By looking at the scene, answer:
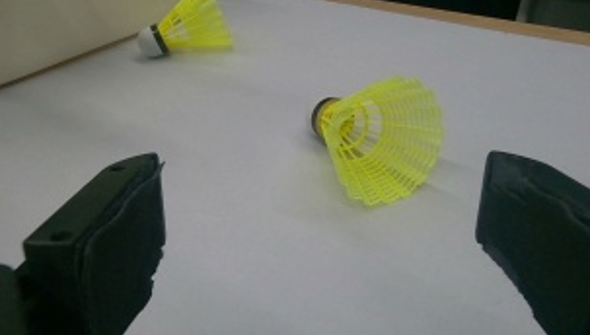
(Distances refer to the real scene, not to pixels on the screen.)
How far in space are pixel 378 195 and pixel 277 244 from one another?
0.059m

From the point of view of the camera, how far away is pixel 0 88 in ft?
1.102

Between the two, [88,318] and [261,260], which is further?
[261,260]

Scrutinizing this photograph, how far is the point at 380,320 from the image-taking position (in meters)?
0.168

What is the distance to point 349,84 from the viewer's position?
32.6cm

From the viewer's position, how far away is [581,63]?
346mm

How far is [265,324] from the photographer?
6.55 inches

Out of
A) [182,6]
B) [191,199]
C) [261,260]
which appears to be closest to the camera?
[261,260]

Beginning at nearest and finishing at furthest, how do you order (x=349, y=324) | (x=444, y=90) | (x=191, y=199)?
1. (x=349, y=324)
2. (x=191, y=199)
3. (x=444, y=90)

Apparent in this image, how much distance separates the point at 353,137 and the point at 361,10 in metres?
0.274

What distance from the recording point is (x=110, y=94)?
323 mm

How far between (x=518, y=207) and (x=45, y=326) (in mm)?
86

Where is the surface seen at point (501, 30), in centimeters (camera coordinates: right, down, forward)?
(21.2, -14.1, 43.2)

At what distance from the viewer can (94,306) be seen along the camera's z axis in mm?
64

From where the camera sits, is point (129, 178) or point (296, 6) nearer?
point (129, 178)

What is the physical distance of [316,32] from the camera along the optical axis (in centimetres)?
42.0

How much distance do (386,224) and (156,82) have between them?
0.730 ft

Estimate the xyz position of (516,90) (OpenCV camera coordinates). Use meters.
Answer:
(0.163, -0.057, 0.312)

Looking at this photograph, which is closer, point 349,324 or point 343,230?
point 349,324

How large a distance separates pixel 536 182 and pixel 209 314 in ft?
0.433

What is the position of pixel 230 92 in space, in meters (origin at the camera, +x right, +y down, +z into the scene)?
(-0.049, -0.057, 0.320)

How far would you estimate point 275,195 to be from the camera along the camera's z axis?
0.739 feet
